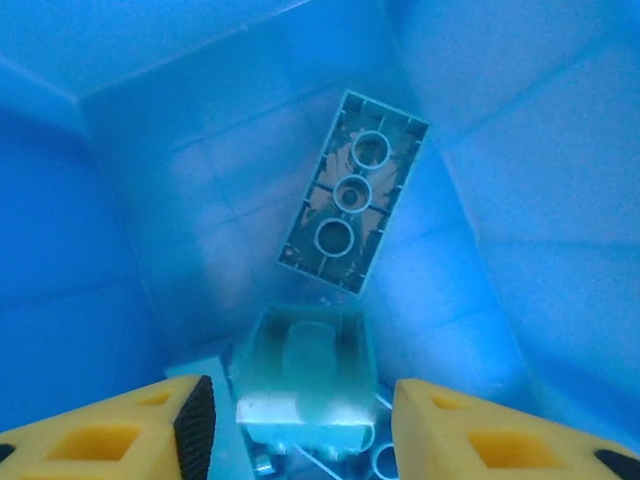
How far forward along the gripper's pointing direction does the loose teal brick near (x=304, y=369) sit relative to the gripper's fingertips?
2.1 cm.
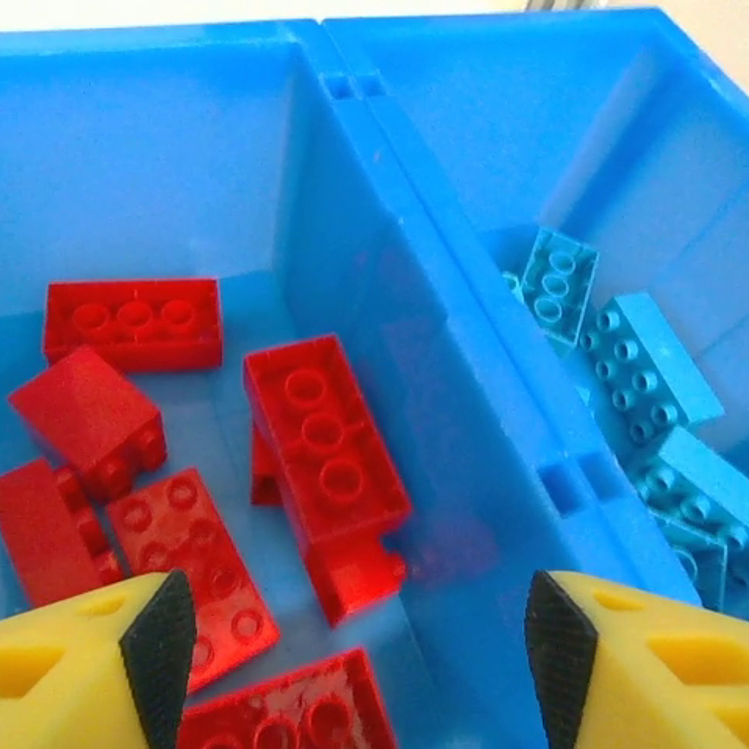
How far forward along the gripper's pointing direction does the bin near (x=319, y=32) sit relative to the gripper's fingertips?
16.0 cm.
